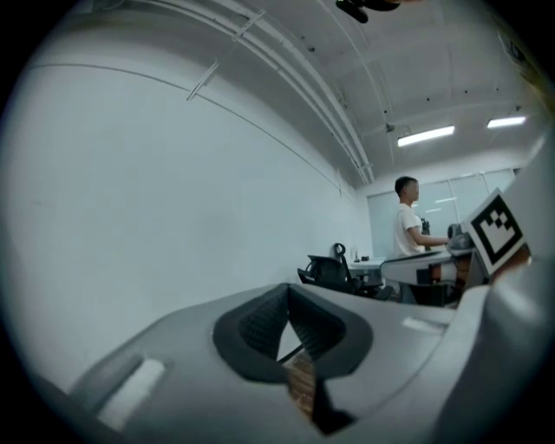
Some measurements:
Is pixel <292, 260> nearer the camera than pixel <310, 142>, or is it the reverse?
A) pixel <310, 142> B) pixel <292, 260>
B) pixel <292, 260>
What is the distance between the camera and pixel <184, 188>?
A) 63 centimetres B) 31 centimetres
A) 63 centimetres
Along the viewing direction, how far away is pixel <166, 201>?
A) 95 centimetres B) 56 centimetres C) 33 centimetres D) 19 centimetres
B) 56 centimetres
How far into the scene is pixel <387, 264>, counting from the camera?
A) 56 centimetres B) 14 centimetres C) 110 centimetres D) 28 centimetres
B) 14 centimetres
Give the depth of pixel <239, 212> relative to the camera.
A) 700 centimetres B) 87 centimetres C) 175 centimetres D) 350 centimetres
B) 87 centimetres
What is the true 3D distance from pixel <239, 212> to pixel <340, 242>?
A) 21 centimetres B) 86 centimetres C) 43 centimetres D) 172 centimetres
D) 172 centimetres
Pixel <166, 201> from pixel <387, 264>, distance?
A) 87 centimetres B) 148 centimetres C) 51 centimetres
A) 87 centimetres
